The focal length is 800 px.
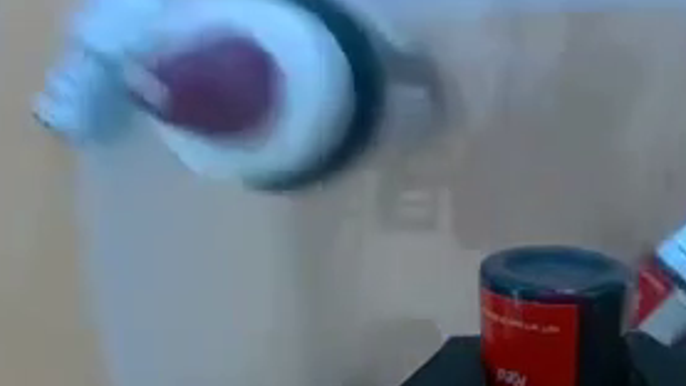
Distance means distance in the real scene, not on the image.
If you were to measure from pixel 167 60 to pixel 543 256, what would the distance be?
0.195 ft

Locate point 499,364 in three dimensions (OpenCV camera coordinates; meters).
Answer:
(0.018, 0.020, 0.090)

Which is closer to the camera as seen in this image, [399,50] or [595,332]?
[595,332]

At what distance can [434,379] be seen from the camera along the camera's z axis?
8.6 centimetres

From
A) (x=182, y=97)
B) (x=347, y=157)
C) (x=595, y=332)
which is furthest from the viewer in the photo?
(x=347, y=157)

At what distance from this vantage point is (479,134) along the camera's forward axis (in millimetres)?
211

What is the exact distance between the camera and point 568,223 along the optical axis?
0.686ft

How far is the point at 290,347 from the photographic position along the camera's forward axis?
23.0cm

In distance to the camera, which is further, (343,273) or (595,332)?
(343,273)

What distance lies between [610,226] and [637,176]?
0.015 m

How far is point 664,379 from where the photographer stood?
0.083m

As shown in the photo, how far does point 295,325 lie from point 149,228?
0.049 meters

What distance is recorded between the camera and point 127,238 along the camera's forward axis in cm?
23.6

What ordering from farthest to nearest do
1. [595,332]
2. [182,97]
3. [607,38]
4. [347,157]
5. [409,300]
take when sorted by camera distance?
1. [409,300]
2. [607,38]
3. [347,157]
4. [182,97]
5. [595,332]

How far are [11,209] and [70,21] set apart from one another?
57 millimetres

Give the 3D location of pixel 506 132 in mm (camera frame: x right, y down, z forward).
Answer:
(44, -16, 210)

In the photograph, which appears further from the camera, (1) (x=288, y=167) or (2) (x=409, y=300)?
(2) (x=409, y=300)

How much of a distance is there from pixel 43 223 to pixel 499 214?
130 mm

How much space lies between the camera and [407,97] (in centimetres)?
21.4

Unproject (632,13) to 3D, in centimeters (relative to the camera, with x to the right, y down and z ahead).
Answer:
(7.4, -4.6, 19.9)

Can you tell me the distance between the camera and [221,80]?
0.376 feet

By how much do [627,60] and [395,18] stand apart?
6.1 centimetres

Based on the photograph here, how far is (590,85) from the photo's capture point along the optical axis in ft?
0.668
